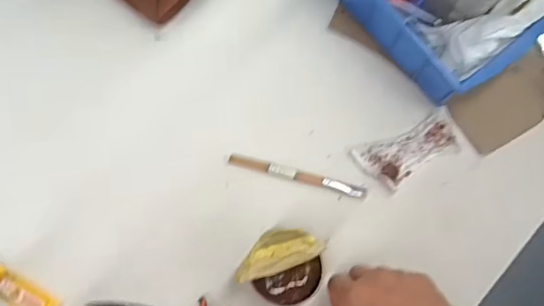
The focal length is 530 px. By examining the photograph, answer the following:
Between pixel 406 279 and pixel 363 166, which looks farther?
pixel 363 166

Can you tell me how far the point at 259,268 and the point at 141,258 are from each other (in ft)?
0.41

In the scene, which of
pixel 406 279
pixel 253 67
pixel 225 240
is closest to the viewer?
pixel 406 279

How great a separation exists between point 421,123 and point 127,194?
0.29 meters

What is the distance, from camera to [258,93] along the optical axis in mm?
522

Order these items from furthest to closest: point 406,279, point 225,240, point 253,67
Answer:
point 253,67
point 225,240
point 406,279

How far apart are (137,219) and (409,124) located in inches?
10.73

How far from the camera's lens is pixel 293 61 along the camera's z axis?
20.79 inches

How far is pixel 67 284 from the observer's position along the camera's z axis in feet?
1.51

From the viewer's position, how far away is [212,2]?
54.9 centimetres

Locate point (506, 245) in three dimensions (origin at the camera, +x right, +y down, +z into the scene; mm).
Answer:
(215, 84, 482)

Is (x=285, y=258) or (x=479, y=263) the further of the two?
(x=479, y=263)

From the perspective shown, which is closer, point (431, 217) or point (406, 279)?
point (406, 279)

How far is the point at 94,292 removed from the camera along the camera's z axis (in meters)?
0.46

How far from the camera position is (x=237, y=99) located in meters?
0.52

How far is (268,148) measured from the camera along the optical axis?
1.634 feet

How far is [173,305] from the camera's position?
450 millimetres

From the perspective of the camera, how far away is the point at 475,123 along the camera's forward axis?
505mm

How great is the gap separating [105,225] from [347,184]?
0.23m

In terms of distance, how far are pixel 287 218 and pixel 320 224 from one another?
0.100ft

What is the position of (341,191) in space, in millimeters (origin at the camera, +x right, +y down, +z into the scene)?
(64, 35, 486)

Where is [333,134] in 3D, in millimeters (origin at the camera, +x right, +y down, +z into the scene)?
(58, -17, 501)

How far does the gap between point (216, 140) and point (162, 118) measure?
0.205 feet
